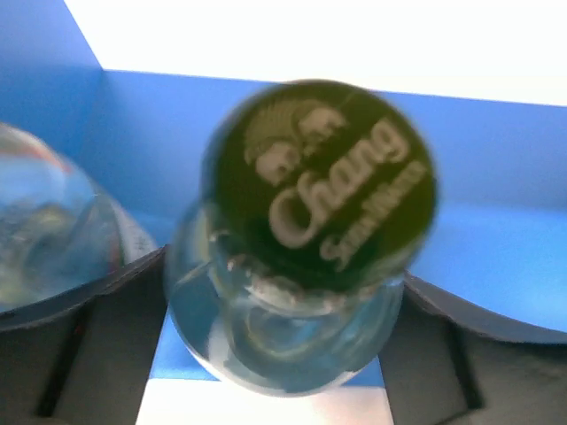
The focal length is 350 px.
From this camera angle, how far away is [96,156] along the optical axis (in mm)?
221

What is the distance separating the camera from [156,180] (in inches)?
8.61

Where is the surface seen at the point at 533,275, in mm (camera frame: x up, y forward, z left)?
(-38, 213, -156)

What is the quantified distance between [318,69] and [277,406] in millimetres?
232

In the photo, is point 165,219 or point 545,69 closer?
point 165,219

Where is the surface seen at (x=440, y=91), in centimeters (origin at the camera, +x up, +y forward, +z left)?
(9.5, 26.4, -12.2)

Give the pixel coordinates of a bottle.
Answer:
[306, 222]

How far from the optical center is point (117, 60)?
0.836 feet

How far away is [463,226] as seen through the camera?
0.222 meters

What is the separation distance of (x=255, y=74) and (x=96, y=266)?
0.632 feet

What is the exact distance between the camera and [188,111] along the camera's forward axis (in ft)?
0.778

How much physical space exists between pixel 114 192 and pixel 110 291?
13.8 cm

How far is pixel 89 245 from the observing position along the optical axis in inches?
4.41

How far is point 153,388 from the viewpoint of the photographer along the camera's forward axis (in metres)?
0.187

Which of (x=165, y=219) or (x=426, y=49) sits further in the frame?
(x=426, y=49)

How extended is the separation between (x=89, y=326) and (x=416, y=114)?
241 mm

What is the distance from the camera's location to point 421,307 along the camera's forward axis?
0.087 m
